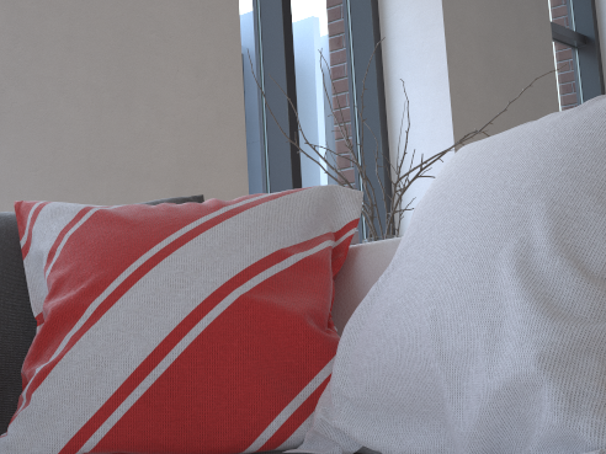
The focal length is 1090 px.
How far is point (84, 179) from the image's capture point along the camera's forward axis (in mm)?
3143

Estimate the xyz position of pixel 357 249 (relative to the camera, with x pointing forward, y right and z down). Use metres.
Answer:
(1.62, 0.08, 0.03)

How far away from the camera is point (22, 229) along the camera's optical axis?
162 cm

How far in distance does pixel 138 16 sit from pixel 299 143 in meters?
1.39

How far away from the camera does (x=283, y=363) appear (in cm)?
136

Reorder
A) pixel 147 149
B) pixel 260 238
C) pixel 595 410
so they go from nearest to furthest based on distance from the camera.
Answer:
pixel 595 410 < pixel 260 238 < pixel 147 149

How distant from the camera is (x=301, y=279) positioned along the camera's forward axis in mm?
1459

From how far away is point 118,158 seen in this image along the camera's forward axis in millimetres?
3254

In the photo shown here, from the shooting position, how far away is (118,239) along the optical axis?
4.78 feet

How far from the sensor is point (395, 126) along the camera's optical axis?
4.90m

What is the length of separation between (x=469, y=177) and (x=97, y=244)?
1.73 ft

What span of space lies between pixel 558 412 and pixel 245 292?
0.54 meters

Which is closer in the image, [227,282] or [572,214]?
[572,214]

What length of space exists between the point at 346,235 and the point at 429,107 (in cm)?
326

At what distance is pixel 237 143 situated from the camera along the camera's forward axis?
3658mm

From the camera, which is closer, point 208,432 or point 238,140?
point 208,432

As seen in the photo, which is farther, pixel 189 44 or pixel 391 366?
pixel 189 44

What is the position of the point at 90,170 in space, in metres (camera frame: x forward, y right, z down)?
(3.16, -0.62, -0.17)

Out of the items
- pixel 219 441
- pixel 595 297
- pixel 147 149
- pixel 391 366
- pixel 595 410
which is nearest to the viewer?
pixel 595 410

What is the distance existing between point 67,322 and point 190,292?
0.54 feet

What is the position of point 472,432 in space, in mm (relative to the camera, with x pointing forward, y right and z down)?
(1061, 161, 196)

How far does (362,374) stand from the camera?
1235 mm

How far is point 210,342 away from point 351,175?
357cm
